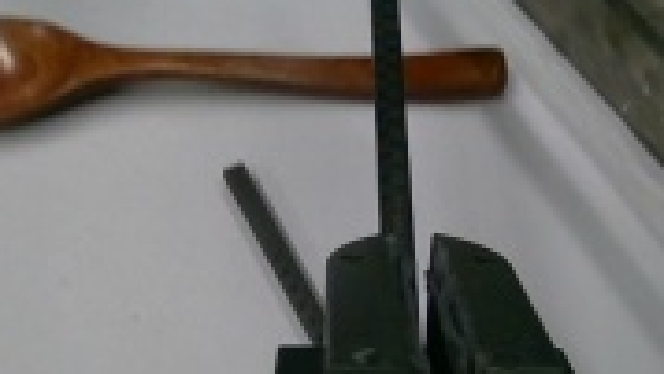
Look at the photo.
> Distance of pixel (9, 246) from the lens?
20.7cm.
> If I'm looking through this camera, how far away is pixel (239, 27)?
24.9cm.
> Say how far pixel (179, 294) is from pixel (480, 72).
9.9cm.
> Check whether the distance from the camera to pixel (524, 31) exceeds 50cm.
No.
